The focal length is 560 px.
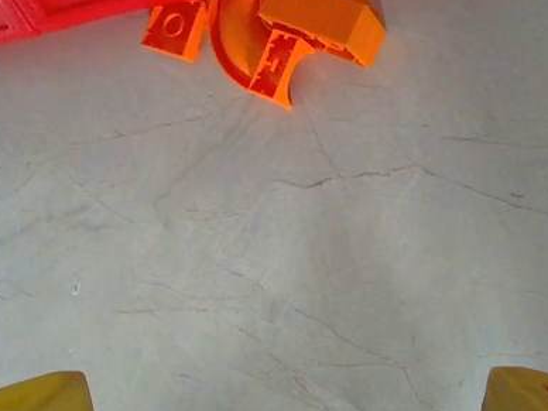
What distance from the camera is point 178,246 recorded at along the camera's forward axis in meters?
0.293

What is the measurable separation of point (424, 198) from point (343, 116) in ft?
0.176

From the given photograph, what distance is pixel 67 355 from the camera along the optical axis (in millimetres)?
321

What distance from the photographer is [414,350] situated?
0.234 m

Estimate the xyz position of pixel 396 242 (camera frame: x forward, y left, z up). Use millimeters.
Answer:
(242, -53, -16)

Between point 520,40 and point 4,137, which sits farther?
point 4,137

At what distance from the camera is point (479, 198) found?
0.747 ft

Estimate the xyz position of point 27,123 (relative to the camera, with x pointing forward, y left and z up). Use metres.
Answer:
(0.354, 0.158, 0.053)

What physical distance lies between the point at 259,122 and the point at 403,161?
2.99 inches

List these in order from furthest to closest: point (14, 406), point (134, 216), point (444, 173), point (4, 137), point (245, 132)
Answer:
point (4, 137) → point (134, 216) → point (245, 132) → point (444, 173) → point (14, 406)

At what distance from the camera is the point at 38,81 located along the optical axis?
0.352 metres

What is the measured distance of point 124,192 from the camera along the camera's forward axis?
313 millimetres

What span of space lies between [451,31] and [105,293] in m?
0.225

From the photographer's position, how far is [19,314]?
1.122 ft

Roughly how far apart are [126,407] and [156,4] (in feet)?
0.697

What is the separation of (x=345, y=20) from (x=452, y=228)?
0.097 metres

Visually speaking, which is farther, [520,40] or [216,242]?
[216,242]

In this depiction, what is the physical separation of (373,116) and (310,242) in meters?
0.065

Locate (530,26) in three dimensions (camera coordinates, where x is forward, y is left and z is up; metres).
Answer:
(0.224, -0.105, 0.074)

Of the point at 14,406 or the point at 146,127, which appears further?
the point at 146,127

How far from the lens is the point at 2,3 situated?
30.3 cm

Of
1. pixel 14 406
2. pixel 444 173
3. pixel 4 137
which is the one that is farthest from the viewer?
pixel 4 137

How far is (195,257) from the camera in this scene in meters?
0.288
